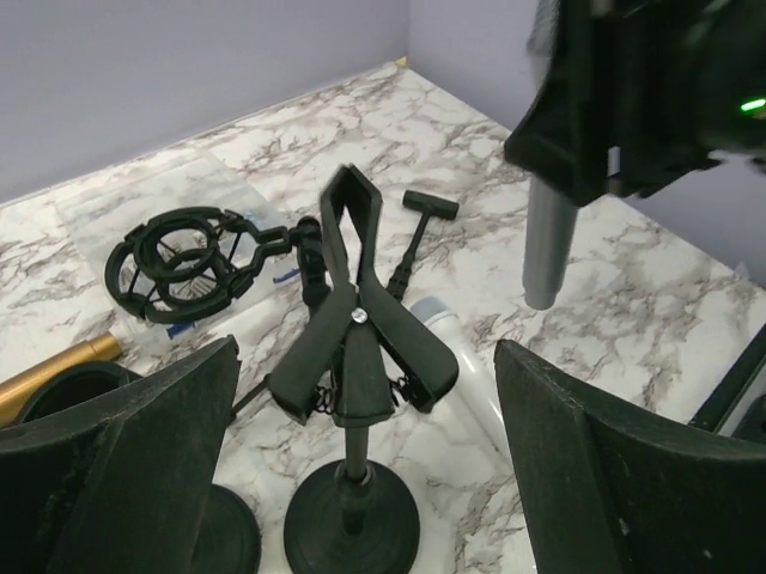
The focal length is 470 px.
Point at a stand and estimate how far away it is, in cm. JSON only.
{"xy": [352, 520], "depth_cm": 34.3}
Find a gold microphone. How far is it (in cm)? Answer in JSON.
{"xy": [17, 389], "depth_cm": 40.2}
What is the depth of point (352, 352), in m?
0.129
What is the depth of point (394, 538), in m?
0.369
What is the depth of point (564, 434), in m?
0.091
